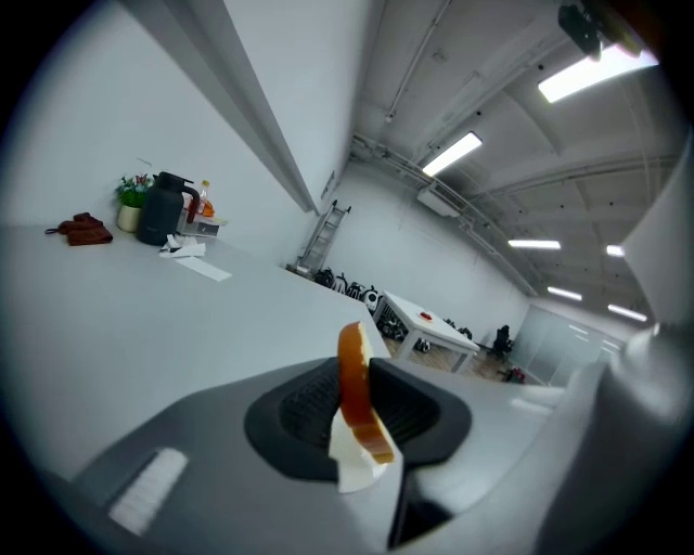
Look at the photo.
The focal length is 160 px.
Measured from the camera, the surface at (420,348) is 8 feet away.
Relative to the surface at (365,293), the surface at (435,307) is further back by 2 feet.
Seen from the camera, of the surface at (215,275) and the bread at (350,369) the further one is the surface at (215,275).
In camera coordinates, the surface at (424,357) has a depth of 8 feet.
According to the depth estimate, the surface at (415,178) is 10 feet from the camera.
